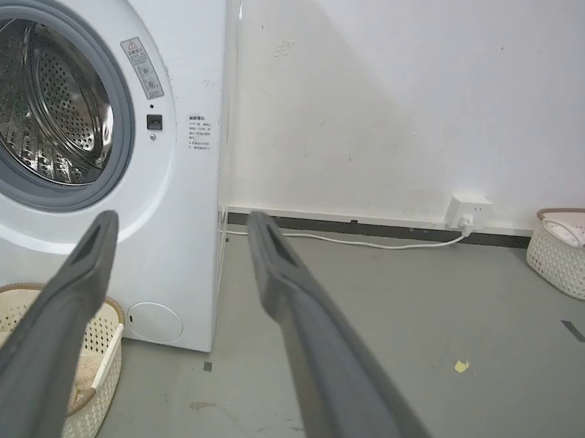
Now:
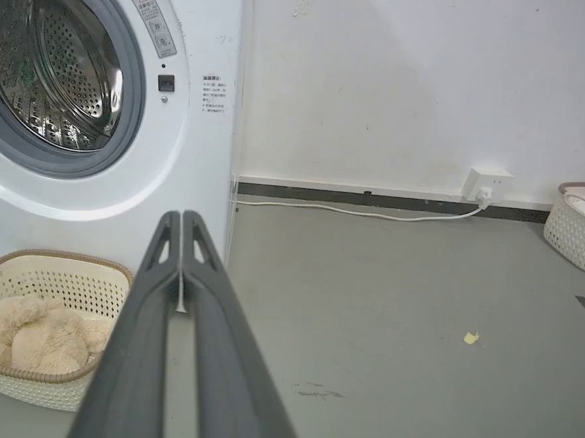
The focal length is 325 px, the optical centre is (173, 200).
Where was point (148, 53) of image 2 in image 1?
[137, 94]
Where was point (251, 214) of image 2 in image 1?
[241, 244]
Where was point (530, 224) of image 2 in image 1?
[513, 250]
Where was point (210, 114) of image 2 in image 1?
[196, 151]
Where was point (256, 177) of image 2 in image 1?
[245, 207]
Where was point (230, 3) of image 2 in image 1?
[213, 51]
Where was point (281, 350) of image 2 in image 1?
[273, 383]
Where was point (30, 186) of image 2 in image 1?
[21, 219]
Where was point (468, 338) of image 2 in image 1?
[459, 366]
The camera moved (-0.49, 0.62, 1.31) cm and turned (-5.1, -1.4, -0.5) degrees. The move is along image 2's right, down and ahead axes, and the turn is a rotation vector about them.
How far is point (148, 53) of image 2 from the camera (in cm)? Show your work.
In image 1: (137, 94)
Lens distortion: small
Without the rotation = (137, 94) rotated by (5.1, 1.4, 0.5) degrees = (145, 61)
Parallax in y = 61 − 53 = 8 px, too small to triangulate
Estimated depth ≈ 42.8 cm
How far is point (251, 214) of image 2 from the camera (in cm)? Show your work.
In image 1: (241, 244)
Lens distortion: small
Without the rotation = (241, 244) rotated by (5.1, 1.4, 0.5) degrees = (248, 216)
Parallax in x = 248 − 251 = -3 px, too small to triangulate
Estimated depth ≈ 102.8 cm
